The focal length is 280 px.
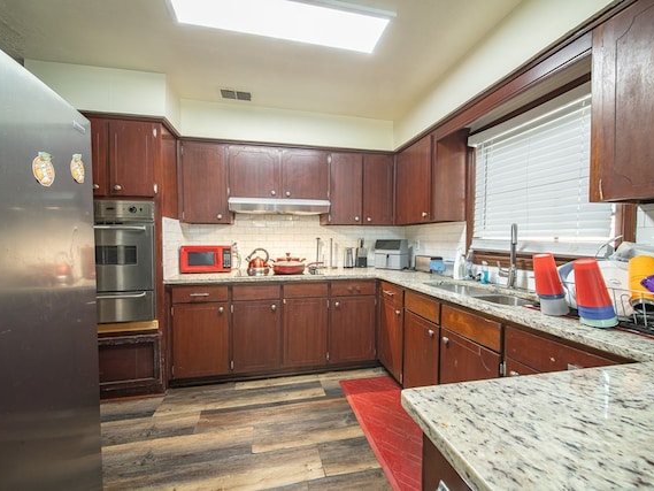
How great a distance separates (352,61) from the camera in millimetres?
2163

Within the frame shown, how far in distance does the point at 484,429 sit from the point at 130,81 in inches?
119

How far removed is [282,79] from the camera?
94.7 inches

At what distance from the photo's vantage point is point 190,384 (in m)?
2.46

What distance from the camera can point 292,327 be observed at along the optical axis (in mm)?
2618

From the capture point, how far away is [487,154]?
242 cm

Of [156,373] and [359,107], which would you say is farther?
[359,107]

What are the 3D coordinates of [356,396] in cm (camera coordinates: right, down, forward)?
(24, 123, 229)

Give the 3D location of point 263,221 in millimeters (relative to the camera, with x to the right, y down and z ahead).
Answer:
(-722, -272, 3151)

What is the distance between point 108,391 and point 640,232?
11.8 ft

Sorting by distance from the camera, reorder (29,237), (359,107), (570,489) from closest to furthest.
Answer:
(570,489), (29,237), (359,107)

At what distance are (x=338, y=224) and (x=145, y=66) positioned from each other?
2.20 metres

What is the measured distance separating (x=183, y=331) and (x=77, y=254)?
5.10 ft

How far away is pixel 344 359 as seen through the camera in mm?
2718

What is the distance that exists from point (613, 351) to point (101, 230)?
2969mm

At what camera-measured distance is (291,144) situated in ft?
9.66

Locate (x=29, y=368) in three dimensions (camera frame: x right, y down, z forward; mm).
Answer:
(-891, 368, 810)

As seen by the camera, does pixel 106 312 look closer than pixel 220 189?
Yes

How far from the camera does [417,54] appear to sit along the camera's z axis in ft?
6.86

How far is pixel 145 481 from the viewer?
1463 mm

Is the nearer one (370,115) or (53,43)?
(53,43)

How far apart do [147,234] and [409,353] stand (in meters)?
2.31

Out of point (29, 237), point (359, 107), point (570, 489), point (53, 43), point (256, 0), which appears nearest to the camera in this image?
point (570, 489)
